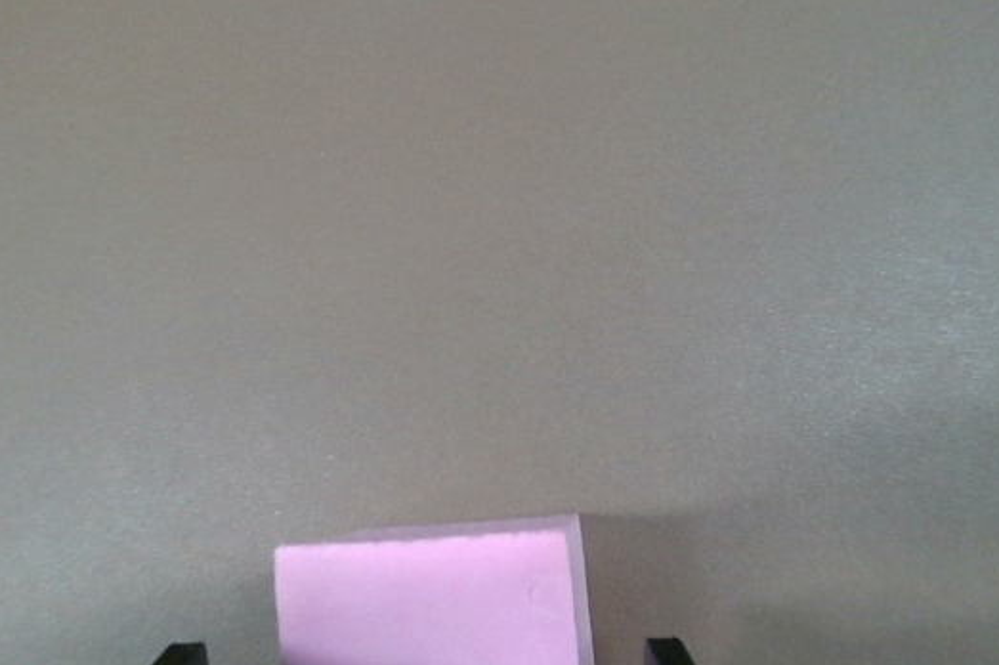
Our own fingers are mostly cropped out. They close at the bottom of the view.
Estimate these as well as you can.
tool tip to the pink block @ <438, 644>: 2.9 cm.
